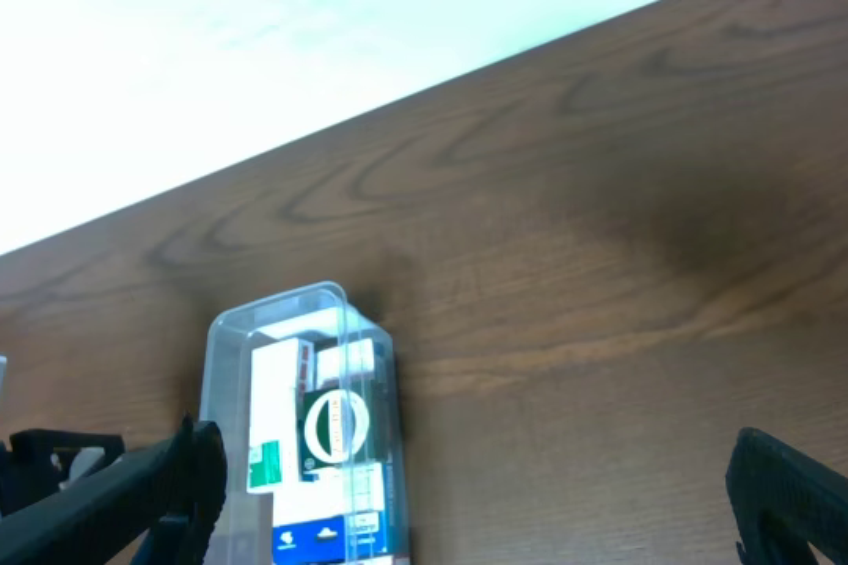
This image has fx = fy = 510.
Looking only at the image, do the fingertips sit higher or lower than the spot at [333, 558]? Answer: higher
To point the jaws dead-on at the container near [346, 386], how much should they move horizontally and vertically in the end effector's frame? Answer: left: 11 cm and down: 18 cm
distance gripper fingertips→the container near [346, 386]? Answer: approx 34 cm
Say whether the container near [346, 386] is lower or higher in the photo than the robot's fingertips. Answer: higher
